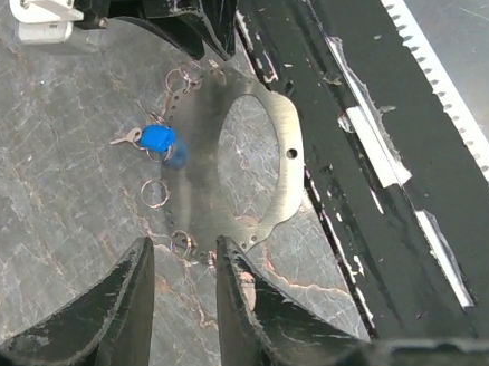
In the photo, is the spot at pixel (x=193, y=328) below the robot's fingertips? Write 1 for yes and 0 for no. 1.
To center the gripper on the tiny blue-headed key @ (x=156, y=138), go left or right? Left, that's it.
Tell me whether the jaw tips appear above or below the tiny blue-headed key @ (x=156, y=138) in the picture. The jaw tips appear below the tiny blue-headed key @ (x=156, y=138) in the picture.
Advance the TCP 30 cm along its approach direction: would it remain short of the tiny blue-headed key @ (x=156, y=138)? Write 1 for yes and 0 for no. 0
